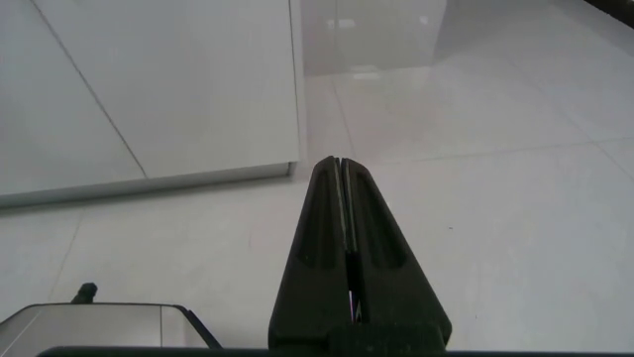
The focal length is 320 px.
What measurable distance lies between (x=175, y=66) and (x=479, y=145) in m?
0.939

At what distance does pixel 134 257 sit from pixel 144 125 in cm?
33.0

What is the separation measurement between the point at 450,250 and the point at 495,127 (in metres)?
0.557

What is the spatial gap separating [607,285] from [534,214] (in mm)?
220

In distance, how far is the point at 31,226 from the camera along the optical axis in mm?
847

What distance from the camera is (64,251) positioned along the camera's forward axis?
2.624 ft

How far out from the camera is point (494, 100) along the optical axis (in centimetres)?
123.4

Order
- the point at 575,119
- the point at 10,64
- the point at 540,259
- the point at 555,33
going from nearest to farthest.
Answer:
1. the point at 10,64
2. the point at 540,259
3. the point at 575,119
4. the point at 555,33

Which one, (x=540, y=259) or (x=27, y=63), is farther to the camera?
(x=540, y=259)

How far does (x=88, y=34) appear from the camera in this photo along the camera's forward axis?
0.538 meters

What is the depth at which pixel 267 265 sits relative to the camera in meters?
0.777

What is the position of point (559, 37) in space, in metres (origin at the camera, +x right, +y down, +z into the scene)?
(1.176, -0.696, 1.577)

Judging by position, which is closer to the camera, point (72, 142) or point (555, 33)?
point (72, 142)

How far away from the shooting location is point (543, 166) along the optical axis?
1023 millimetres

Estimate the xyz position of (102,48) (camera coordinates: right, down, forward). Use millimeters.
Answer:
(-376, -228, 557)

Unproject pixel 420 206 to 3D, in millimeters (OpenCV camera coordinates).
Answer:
(288, 78, 916)

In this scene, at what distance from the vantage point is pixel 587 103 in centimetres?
123.6

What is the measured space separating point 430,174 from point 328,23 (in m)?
0.667

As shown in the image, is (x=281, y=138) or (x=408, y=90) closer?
(x=281, y=138)

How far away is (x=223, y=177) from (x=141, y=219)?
0.240m

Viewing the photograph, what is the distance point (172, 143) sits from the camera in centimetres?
73.9

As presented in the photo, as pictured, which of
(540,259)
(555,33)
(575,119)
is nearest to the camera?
(540,259)

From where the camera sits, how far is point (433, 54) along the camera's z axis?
136.1 centimetres
